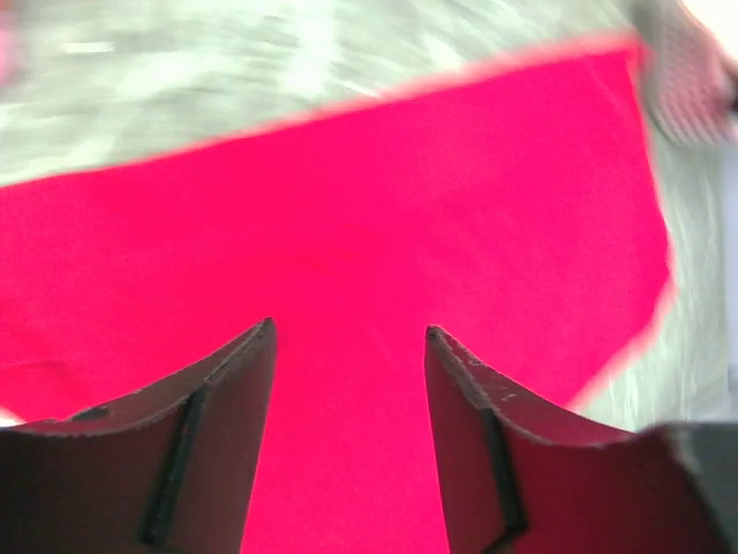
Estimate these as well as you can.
hand lateral shift for the crimson cloth @ x=482, y=207 = 10.6 centimeters to the right
depth reading for the crimson cloth @ x=482, y=207 = 40.3 centimeters
